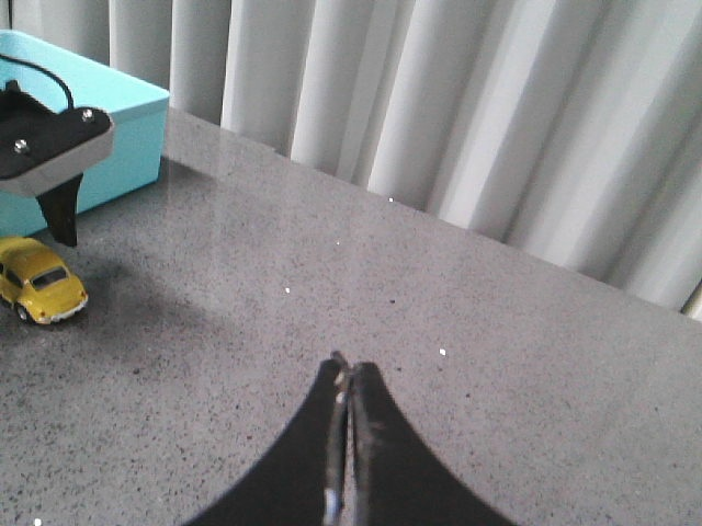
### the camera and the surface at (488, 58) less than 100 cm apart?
yep

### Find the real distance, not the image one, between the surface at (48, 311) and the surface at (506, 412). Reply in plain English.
Measured point to point, the surface at (48, 311) and the surface at (506, 412) are 36.2 cm apart.

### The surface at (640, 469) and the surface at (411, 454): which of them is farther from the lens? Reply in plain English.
Ranking the surface at (640, 469) and the surface at (411, 454) by depth, the farther comes out as the surface at (640, 469).

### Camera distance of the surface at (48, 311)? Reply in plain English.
The distance between the lens and the surface at (48, 311) is 40.3 cm.

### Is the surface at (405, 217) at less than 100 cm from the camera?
yep

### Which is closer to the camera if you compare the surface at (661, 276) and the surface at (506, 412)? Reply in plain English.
Weighing the surface at (661, 276) against the surface at (506, 412) for camera distance, the nearer is the surface at (506, 412).

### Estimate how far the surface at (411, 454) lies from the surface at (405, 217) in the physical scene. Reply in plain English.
The estimated distance from the surface at (411, 454) to the surface at (405, 217) is 61.2 cm.

